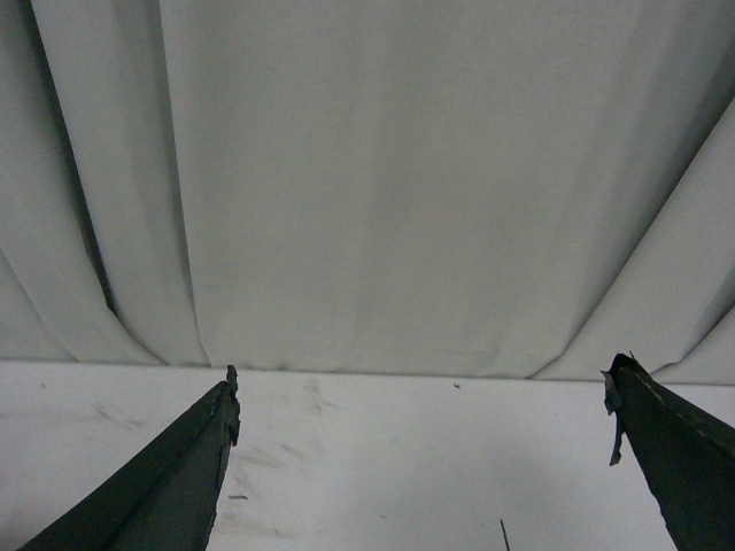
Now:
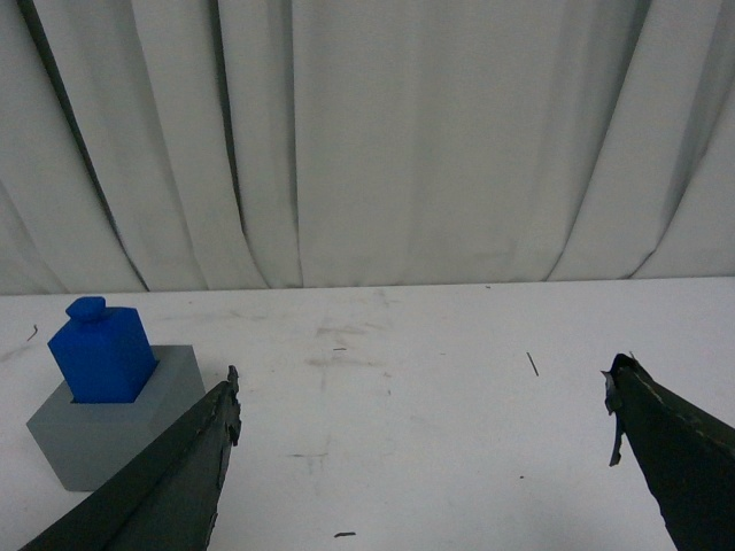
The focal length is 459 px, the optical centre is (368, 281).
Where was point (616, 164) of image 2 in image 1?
[657, 266]
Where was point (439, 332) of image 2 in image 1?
[382, 468]
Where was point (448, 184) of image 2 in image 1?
[415, 268]
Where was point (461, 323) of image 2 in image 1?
[414, 451]
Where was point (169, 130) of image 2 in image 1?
out of view
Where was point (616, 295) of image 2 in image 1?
hidden
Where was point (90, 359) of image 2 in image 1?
out of view
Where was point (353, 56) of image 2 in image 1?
[272, 76]
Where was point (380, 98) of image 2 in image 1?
[318, 143]
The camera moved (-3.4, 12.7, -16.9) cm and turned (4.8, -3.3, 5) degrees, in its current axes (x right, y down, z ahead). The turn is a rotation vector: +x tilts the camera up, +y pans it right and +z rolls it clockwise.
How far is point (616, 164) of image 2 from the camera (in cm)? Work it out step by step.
Match in image 1: (657, 266)
Lens distortion: small
Corrected for the turn = (657, 266) rotated by (-4.8, 3.3, -5) degrees = (694, 277)
Shift in y = 277 - 164 = 113 px
Pixels from centre = 277 - 281 = -4 px
Depth = (focal length × move down - pixels from centre × move ahead) / shift = (459 × 12.7 - (-4) × (-16.9)) / 113 = (5829.3 - 67.6) / 113 = 5761.7 / 113 = 51.0 cm
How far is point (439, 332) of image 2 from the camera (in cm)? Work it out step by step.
Match in image 1: (382, 468)
Lens distortion: small
Corrected for the turn = (382, 468) rotated by (-4.8, 3.3, -5) degrees = (428, 512)
Shift in y = 512 - 332 = 180 px
Pixels from centre = 512 - 281 = 231 px
Depth = (focal length × move down - pixels from centre × move ahead) / shift = (459 × 12.7 - 231 × (-16.9)) / 180 = (5829.3 - (-3903.9)) / 180 = 9733.2 / 180 = 54.1 cm
